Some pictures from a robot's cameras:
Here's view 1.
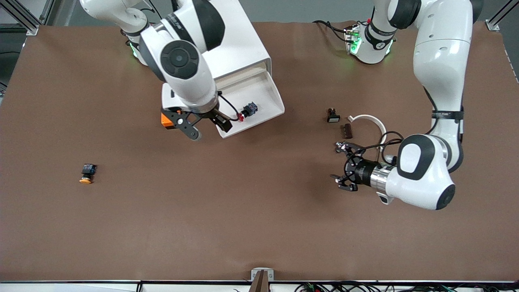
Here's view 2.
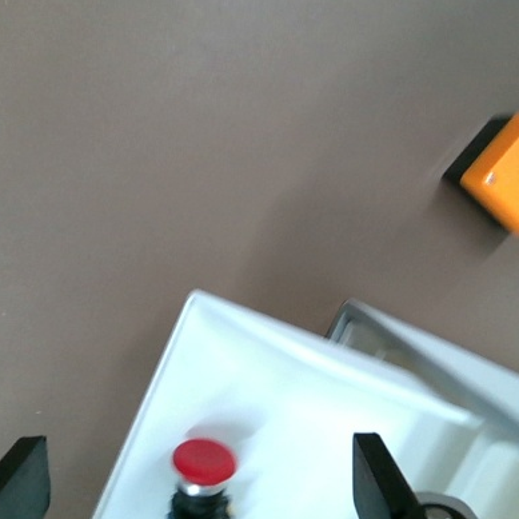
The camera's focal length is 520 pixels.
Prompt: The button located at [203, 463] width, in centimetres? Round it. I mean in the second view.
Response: 4cm.

